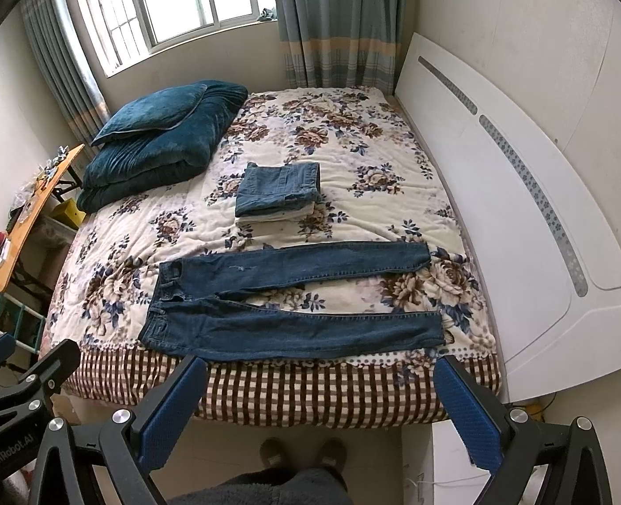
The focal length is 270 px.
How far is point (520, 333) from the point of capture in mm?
550

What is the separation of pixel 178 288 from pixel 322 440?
2.523 ft

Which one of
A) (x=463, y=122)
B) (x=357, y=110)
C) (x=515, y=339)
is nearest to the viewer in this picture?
(x=515, y=339)

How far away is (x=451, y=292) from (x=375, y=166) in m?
0.570

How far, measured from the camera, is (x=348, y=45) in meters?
1.298

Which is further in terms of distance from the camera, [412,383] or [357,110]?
[357,110]

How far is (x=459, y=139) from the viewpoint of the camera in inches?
34.35

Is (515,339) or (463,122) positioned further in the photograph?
(463,122)

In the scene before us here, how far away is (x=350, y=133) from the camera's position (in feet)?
3.809

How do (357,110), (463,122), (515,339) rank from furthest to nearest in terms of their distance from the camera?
1. (357,110)
2. (463,122)
3. (515,339)

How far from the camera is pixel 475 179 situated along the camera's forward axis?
795 mm

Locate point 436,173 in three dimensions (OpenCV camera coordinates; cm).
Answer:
(50.3, -32.9, 100.9)

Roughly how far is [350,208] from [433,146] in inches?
21.48

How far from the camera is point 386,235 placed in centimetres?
84.1

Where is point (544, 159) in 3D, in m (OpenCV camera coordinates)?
(0.577, -0.252, 0.476)

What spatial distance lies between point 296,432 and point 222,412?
48.2cm

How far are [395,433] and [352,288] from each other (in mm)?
661

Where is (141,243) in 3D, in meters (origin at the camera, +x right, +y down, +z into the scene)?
(-0.643, -0.048, 0.909)

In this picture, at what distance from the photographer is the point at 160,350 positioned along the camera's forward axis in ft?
2.197

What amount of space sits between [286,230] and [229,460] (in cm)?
94.6

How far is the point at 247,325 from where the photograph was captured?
70.2cm

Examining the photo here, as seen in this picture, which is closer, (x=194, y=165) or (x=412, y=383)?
(x=412, y=383)

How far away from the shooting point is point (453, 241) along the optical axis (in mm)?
817
